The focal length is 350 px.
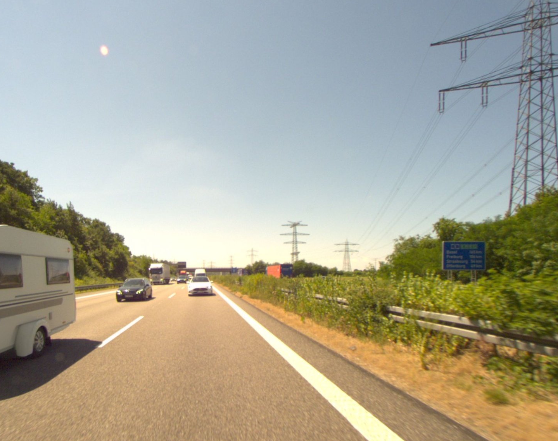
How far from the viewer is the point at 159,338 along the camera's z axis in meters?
8.53

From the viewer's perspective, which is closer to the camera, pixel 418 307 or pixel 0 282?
pixel 0 282

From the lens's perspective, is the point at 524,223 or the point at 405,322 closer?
the point at 405,322

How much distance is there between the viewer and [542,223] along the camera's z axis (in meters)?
34.4

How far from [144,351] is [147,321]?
5.25 m

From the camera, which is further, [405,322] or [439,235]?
[439,235]

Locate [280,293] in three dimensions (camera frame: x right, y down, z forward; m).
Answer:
(-0.08, 3.59, 17.39)

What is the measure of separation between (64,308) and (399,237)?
5643 centimetres

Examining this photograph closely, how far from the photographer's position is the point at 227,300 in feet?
69.5

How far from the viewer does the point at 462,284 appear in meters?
36.9

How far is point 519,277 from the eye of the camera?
3628 centimetres

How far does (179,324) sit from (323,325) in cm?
459

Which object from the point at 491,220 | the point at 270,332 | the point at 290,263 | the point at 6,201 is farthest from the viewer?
the point at 290,263

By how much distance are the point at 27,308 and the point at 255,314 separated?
9.34m

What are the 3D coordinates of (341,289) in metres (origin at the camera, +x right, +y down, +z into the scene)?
(1.75, 2.16, 11.31)

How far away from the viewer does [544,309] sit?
4829 millimetres

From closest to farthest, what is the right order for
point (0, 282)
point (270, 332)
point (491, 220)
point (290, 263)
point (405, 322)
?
point (0, 282) → point (405, 322) → point (270, 332) → point (491, 220) → point (290, 263)

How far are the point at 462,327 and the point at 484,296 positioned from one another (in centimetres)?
63

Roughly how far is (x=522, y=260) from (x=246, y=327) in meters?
32.5

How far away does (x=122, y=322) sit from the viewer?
37.5 feet

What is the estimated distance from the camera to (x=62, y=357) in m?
6.29

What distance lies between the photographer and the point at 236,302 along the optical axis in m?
19.6

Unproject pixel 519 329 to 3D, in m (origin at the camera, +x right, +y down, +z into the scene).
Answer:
(2.94, 1.44, 5.14)
